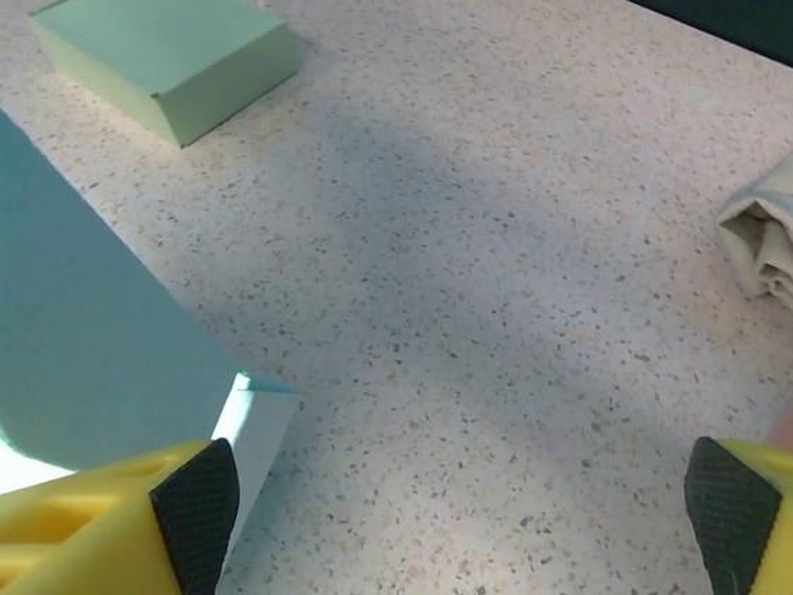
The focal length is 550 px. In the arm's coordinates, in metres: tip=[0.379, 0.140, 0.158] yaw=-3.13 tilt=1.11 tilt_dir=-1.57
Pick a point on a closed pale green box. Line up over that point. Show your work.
Closed pale green box: at (162, 45)
Where the gripper would land: (453, 584)
Offset right in the image ≈ -0.188 m
Offset up in the image ≈ 0.298 m
Image right, in the arm's axes = (cos(yaw), sin(yaw)) = (cos(-3.13), sin(-3.13)) = (-1.000, -0.012)
Image up, in the arm's axes = (-sin(yaw), cos(yaw)) = (0.012, -1.000)
Move = offset right × image right + offset up × image up = -0.188 × (-1.000, -0.012) + 0.298 × (0.012, -1.000) = (0.192, -0.296) m
Goal = tip + move = (0.379, 0.140) + (0.192, -0.296) = (0.571, -0.156) m
Distance to move = √(0.192² + (-0.296)²) = 0.353 m
Lined up before the move (within 0.02 m)? 0.353 ≥ 0.02, so no
